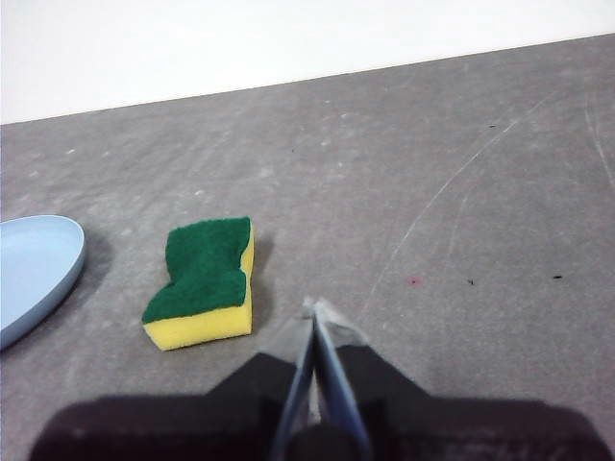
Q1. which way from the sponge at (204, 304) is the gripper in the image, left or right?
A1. Right

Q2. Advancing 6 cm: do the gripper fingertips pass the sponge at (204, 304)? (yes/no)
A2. No

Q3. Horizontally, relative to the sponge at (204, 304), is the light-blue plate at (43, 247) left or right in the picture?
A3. Left

